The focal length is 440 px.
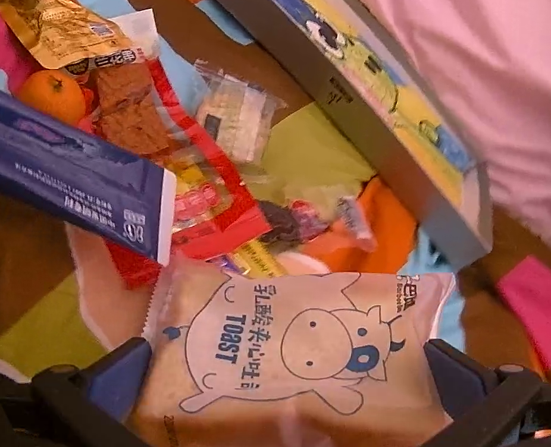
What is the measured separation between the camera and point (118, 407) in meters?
0.10

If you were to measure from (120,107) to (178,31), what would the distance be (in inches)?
4.04

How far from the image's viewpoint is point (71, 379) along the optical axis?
90mm

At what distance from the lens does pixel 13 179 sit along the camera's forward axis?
0.12 meters

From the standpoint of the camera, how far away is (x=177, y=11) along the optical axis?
31.0cm

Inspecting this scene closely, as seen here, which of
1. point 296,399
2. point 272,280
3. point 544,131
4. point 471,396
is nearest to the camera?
point 471,396

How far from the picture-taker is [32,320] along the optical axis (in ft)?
0.43

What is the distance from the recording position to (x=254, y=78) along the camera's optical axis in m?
0.31

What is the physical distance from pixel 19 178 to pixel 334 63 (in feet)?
0.82

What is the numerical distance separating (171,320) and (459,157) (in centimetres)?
48.8

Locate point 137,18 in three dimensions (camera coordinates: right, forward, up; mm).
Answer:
(-88, 249, 131)

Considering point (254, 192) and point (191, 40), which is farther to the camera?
point (191, 40)

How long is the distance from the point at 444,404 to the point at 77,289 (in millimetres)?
132

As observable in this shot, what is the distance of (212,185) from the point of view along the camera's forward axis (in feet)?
0.76

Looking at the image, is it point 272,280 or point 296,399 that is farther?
point 272,280

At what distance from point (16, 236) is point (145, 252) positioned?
52mm

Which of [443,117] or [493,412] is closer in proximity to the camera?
[493,412]

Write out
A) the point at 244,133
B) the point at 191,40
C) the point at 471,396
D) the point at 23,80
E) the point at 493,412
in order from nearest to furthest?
1. the point at 493,412
2. the point at 471,396
3. the point at 23,80
4. the point at 244,133
5. the point at 191,40

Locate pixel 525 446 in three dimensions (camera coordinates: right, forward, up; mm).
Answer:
(39, 54, -35)

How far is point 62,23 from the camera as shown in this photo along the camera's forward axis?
0.689 feet

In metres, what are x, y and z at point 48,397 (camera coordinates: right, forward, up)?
(-0.045, 0.073, -0.034)

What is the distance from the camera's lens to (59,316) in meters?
0.14

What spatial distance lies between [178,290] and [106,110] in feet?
0.42
